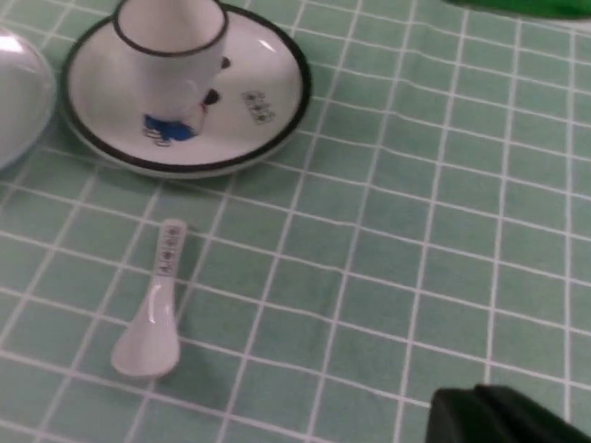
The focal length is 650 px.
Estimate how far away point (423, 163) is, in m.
0.48
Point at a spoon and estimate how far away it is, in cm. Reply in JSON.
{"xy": [146, 351], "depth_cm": 36.7}
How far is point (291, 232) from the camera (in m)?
0.44
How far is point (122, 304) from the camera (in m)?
0.40
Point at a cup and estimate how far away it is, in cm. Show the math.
Location: (171, 31)
Edge pixels: (122, 60), (221, 60)
Span in pixels = 221 - 122 = 99 px
Actual span ~ 6.7 cm
Depth = focal length * actual span / span in pixels = 650 * 6.7 / 99 = 44.0 cm
